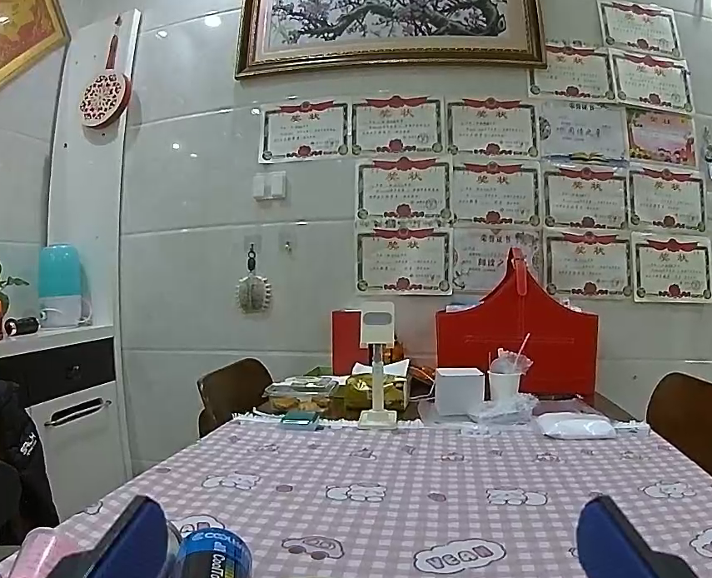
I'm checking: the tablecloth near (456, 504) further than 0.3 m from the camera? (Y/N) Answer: Y
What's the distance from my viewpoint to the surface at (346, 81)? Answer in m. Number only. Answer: 1.5
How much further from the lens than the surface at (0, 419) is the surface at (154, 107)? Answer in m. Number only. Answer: 0.7
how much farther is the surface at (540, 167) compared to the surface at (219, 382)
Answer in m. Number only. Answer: 0.3
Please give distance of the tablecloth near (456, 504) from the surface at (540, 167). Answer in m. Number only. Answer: 1.1
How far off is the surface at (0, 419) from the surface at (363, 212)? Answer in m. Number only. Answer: 1.1
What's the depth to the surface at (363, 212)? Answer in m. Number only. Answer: 1.5
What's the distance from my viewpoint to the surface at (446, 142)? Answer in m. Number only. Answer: 1.5
